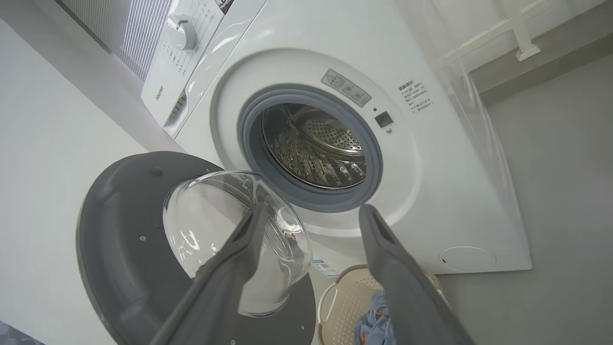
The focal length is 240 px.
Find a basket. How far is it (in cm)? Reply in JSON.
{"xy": [356, 285], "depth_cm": 64.0}
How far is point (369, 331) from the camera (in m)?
0.53
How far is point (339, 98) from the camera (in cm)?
38.5
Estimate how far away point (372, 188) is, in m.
0.49
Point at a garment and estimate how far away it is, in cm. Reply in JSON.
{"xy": [373, 329], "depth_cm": 52.2}
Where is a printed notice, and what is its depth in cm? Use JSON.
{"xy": [333, 79], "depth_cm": 36.5}
